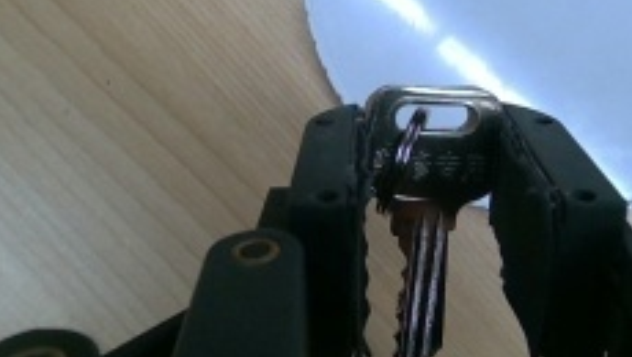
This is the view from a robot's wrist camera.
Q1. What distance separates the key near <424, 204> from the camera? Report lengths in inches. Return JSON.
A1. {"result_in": 4.0}

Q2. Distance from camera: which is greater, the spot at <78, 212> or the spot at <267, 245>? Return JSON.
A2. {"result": "spot at <78, 212>"}

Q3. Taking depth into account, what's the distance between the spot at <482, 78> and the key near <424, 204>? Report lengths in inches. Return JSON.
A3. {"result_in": 3.9}

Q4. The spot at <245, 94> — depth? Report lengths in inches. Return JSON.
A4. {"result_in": 8.3}

